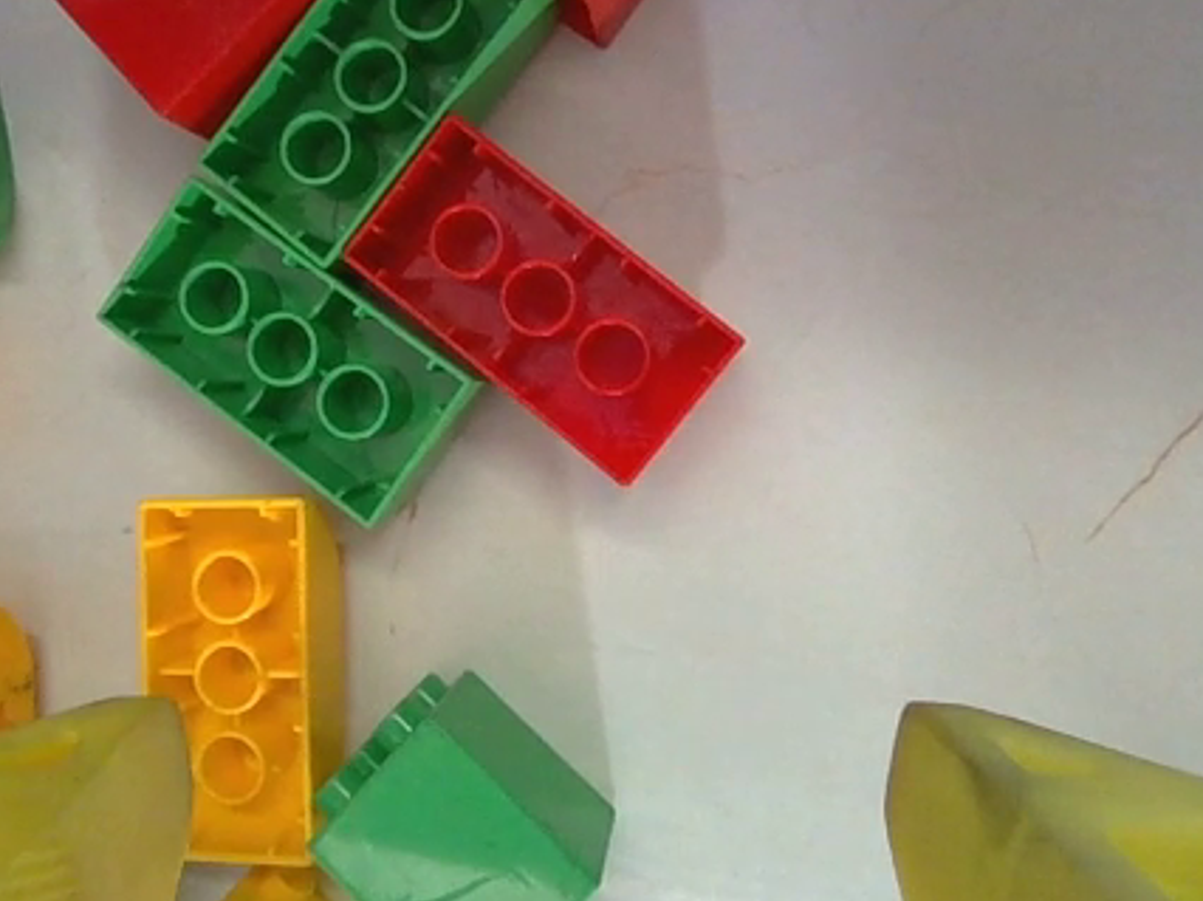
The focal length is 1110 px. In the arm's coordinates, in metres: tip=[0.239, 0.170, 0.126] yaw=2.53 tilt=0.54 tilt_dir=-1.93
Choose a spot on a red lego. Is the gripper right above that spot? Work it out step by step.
Red lego: at (478, 247)
Going straight down, the gripper lands at: (629, 571)
Offset right in the image ≈ -0.025 m
Offset up in the image ≈ 0.058 m
Image right, in the arm's axes = (cos(yaw), sin(yaw)) = (cos(2.53), sin(2.53)) = (-0.819, 0.574)
Image up, in the arm's axes = (-sin(yaw), cos(yaw)) = (-0.574, -0.819)
Move = offset right × image right + offset up × image up = -0.025 × (-0.819, 0.574) + 0.058 × (-0.574, -0.819) = (-0.013, -0.062) m
Target = tip + move = (0.239, 0.170) + (-0.013, -0.062) = (0.226, 0.108) m
Length of the move = √((-0.013)² + (-0.062)²) = 0.063 m
Lined up (within 0.02 m)? 0.063 ≥ 0.02, so no
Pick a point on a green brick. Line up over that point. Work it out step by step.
Green brick: at (422, 32)
Going straight down, the gripper lands at: (629, 571)
Offset right in the image ≈ -0.034 m
Offset up in the image ≈ 0.095 m
Image right, in the arm's axes = (cos(yaw), sin(yaw)) = (cos(2.53), sin(2.53)) = (-0.819, 0.574)
Image up, in the arm's axes = (-sin(yaw), cos(yaw)) = (-0.574, -0.819)
Move = offset right × image right + offset up × image up = -0.034 × (-0.819, 0.574) + 0.095 × (-0.574, -0.819) = (-0.027, -0.097) m
Target = tip + move = (0.239, 0.170) + (-0.027, -0.097) = (0.212, 0.073) m
Length of the move = √((-0.027)² + (-0.097)²) = 0.101 m
Already lined up (within 0.02 m)? 0.101 ≥ 0.02, so no
